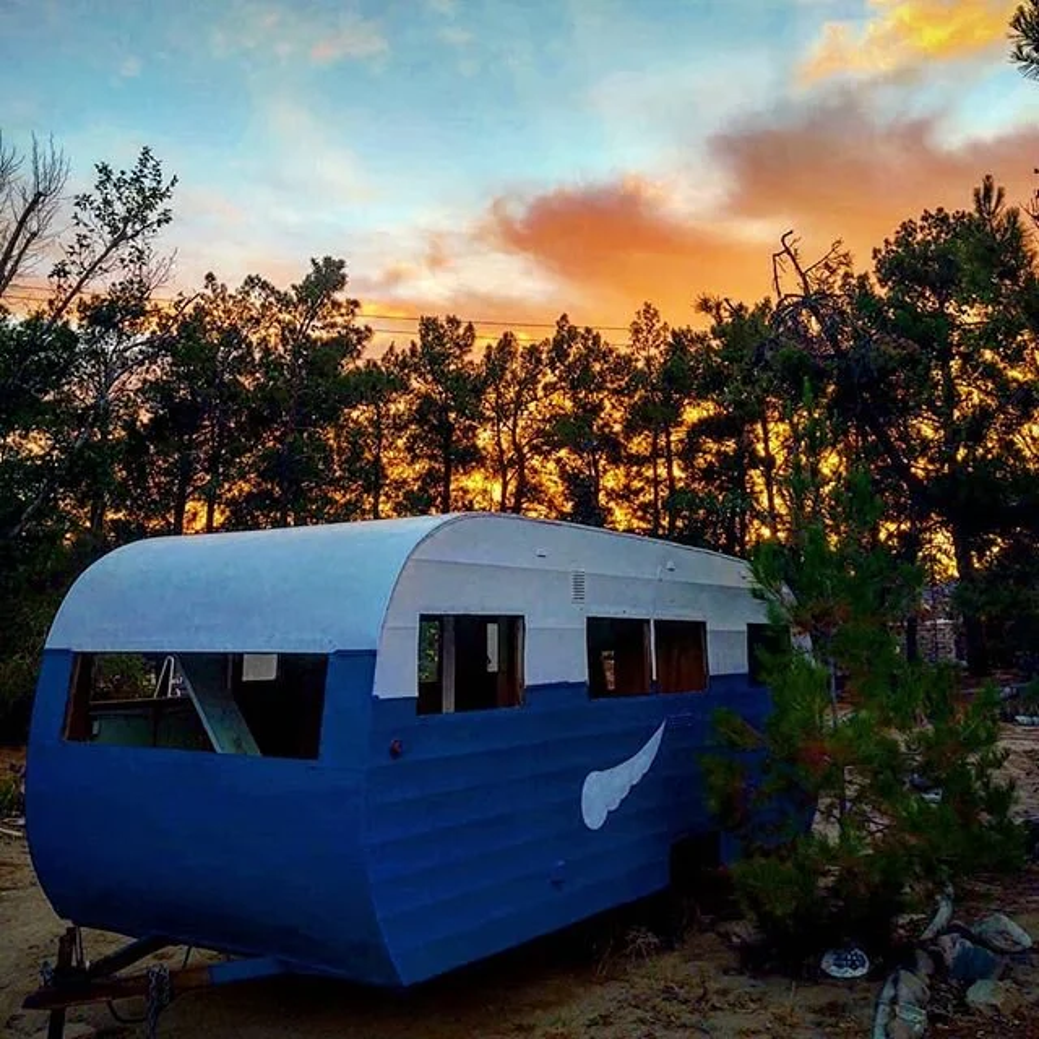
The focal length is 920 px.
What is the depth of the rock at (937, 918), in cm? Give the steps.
Edges: (951, 885), (927, 942)
True size ≈ 43.4 cm
Size in pixels = √((951 − 927)² + (942 − 885)²) = 62 px
Distance = focal length × true size / size in pixels = 920 × 43.4 / 62 = 644.0 cm
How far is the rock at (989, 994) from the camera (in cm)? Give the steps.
Edges: (965, 997), (1021, 997)
True size ≈ 33.6 cm
Size in pixels = 1021 − 965 = 56 px
Distance = focal length × true size / size in pixels = 920 × 33.6 / 56 = 552.0 cm
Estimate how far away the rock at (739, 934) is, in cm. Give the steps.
Edges: (717, 927), (761, 939)
True size ≈ 34.3 cm
Size in pixels = √((761 − 717)² + (939 − 927)²) = 46 px
Distance = focal length × true size / size in pixels = 920 × 34.3 / 46 = 686.0 cm
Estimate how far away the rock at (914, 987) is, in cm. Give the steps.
Edges: (913, 971), (913, 1005)
True size ≈ 19.9 cm
Size in pixels = 1005 − 971 = 34 px
Distance = focal length × true size / size in pixels = 920 × 19.9 / 34 = 538.5 cm
